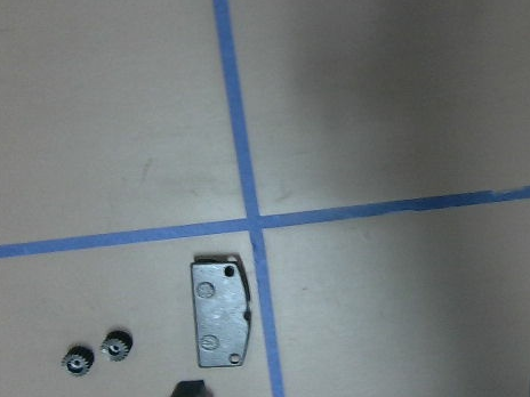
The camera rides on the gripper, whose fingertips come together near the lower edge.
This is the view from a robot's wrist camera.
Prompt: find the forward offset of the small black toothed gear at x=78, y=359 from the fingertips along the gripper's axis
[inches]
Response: 9.5

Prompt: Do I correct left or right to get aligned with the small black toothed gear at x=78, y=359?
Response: left

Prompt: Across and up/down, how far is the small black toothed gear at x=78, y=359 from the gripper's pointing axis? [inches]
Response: left: 8.1, down: 3.8

